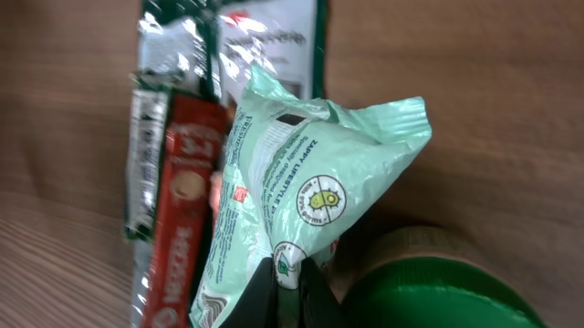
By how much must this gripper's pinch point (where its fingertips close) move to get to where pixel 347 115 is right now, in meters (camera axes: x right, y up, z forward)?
(0.021, 0.052, 0.012)

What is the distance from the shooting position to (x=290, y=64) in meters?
0.172

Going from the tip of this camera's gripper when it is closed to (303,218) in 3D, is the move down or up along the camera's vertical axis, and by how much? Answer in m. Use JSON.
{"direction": "up", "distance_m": 0.019}

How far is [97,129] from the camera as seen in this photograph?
0.806 ft

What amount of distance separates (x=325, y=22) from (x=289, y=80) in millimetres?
41

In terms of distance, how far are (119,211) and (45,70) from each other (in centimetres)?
16.1

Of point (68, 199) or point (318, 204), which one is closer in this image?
point (318, 204)

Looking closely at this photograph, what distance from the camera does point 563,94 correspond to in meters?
0.133

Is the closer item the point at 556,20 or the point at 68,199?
the point at 556,20

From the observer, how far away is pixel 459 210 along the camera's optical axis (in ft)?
0.483

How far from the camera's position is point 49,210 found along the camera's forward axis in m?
0.269

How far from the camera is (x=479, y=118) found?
14.4 cm

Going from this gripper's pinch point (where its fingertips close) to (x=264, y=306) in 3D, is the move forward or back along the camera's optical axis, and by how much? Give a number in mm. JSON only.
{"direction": "back", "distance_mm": 32}

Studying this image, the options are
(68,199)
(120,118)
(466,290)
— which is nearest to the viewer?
(466,290)

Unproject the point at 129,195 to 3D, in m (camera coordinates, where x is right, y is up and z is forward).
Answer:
(-0.099, -0.020, 0.181)

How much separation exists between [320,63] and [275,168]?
99mm

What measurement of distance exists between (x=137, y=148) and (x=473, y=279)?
6.98 inches

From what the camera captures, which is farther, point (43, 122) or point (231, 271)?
point (43, 122)

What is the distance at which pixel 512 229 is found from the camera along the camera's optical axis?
0.456ft

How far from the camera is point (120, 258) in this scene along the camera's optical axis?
234 mm

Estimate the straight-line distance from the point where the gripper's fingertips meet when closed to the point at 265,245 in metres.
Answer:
0.019

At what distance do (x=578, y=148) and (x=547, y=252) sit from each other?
4.9 cm

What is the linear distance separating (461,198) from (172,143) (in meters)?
0.156

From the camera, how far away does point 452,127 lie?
14.9 cm

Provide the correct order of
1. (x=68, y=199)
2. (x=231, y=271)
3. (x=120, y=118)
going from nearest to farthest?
1. (x=231, y=271)
2. (x=120, y=118)
3. (x=68, y=199)

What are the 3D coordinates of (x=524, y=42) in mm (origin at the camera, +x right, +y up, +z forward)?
(111, 57, 138)

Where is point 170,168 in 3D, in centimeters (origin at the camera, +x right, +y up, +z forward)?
(-6.7, -0.3, 16.7)
